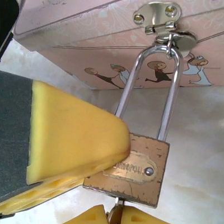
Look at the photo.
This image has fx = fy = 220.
[INFO] end effector lateral offset to the hasp at x=162, y=23 (cm): right: 2.3
[INFO] side shift to align with the padlock at x=128, y=174 (cm): right: 0.6
[INFO] Euclidean distance to the key at x=114, y=210 from fingertips (cm): 0.9
